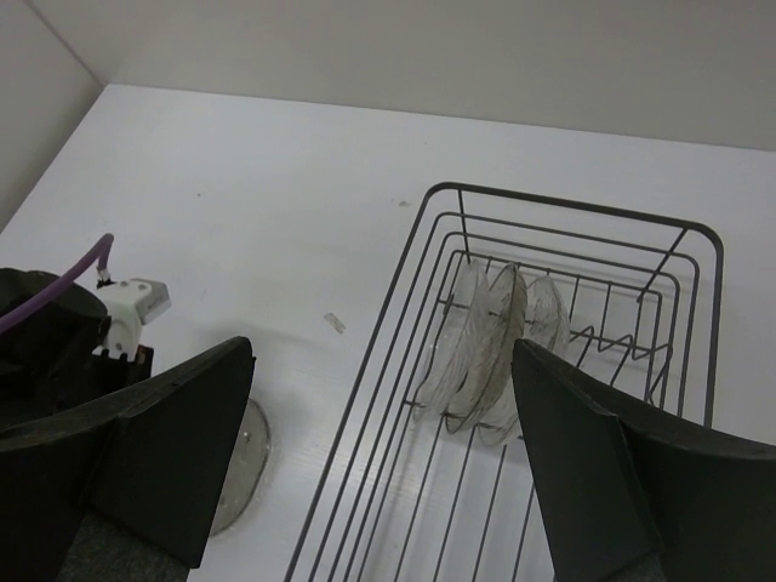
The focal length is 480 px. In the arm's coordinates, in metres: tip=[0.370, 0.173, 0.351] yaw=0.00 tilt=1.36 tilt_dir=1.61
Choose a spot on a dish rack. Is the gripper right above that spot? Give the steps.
Dish rack: at (416, 502)
Spot straight below the gripper: (462, 471)
Gap right in the picture ≈ -0.043 m
Gap up in the picture ≈ -0.025 m
Picture right, in the arm's axes = (cos(yaw), sin(yaw)) = (cos(0.00), sin(0.00)) = (1.000, 0.000)
Picture up, in the arm's axes = (-sin(yaw), cos(yaw)) = (0.000, 1.000)
Move = gap right × picture right + gap up × picture up = -0.043 × (1.000, 0.000) + (-0.025) × (0.000, 1.000) = (-0.043, -0.025) m
Goal = tip + move = (0.370, 0.173) + (-0.043, -0.025) = (0.327, 0.148) m
Length of the move = √((-0.043)² + (-0.025)²) = 0.050 m
Lined up (within 0.02 m)? 0.050 ≥ 0.02, so no
